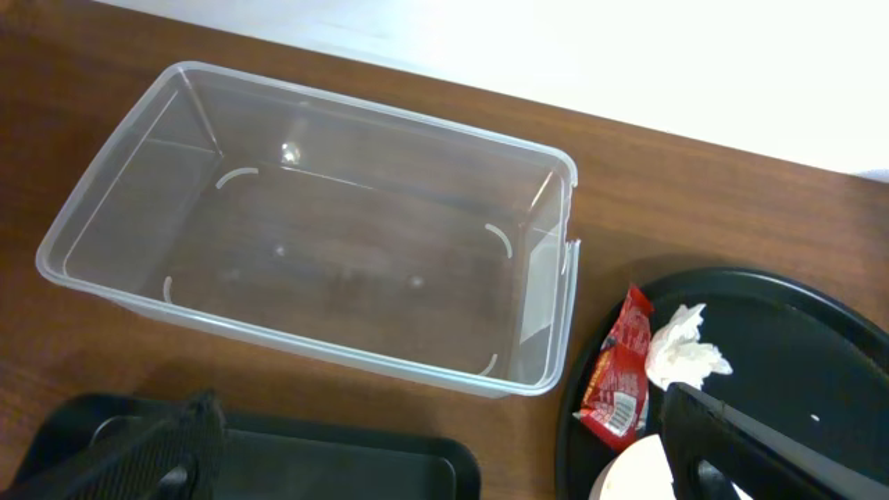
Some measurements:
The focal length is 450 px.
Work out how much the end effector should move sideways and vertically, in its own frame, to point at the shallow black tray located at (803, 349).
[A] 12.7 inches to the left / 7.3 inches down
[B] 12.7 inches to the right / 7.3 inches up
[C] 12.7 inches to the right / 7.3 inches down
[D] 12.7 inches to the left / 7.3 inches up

[C] 12.7 inches to the right / 7.3 inches down

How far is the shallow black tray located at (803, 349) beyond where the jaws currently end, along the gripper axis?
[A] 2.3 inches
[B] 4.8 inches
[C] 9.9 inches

[C] 9.9 inches

